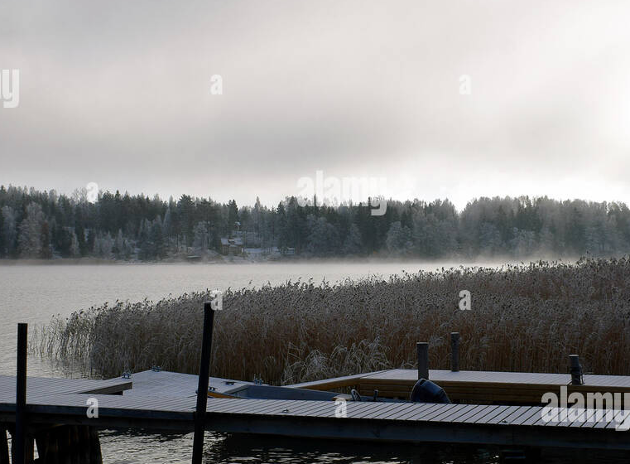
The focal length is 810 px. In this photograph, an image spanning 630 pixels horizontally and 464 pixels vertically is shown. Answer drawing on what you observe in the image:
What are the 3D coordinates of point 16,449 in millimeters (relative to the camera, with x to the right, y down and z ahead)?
(-3426, 2502, 9471)

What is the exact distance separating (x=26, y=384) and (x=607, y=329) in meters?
9.39

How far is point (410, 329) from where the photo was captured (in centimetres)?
1584

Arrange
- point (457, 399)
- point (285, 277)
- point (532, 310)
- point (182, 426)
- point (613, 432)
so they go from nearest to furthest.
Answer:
point (613, 432) < point (182, 426) < point (457, 399) < point (532, 310) < point (285, 277)

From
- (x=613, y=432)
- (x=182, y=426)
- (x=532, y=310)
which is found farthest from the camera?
(x=532, y=310)

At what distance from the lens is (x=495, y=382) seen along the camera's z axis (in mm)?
12096

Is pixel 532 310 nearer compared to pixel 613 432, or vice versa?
pixel 613 432

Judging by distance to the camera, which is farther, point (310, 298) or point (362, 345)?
point (310, 298)

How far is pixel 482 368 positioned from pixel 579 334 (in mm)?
1819

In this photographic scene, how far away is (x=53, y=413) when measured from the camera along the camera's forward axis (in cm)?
953

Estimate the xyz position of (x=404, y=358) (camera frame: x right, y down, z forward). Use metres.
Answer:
(1.72, 2.43, 15.59)

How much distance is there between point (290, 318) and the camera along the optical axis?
16557mm

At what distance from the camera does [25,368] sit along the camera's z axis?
9.34 m

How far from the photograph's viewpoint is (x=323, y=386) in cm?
1307

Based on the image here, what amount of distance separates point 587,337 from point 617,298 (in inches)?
74.0

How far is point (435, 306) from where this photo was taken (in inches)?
649

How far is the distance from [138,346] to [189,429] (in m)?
10.1

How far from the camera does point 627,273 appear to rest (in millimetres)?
17208

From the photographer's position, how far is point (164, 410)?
9328 millimetres

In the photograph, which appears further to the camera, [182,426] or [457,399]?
[457,399]

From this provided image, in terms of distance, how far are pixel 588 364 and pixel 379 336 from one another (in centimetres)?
393

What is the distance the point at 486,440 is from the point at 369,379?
4910 millimetres

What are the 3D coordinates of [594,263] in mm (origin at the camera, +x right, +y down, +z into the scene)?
(6543, 747, 18793)
